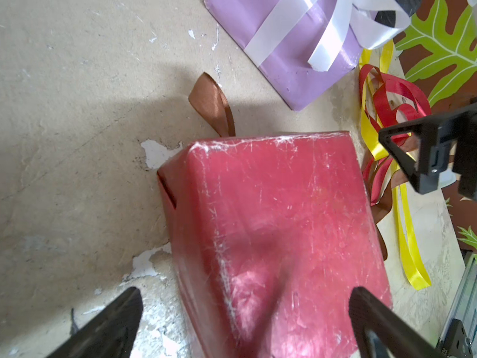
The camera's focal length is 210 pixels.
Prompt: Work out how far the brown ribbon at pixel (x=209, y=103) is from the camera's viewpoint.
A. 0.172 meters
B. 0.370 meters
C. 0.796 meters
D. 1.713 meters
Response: A. 0.172 meters

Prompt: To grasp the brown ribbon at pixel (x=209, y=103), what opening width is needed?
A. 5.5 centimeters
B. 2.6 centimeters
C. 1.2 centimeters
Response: B. 2.6 centimeters

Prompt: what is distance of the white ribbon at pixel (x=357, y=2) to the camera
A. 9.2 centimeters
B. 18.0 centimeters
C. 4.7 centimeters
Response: B. 18.0 centimeters

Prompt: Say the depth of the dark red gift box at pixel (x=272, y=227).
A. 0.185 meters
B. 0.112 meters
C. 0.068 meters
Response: B. 0.112 meters

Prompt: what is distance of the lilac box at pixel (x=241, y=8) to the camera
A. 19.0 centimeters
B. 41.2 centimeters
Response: A. 19.0 centimeters

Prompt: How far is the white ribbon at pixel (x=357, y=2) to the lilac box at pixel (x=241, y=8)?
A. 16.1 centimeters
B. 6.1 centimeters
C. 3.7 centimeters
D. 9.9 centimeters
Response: D. 9.9 centimeters

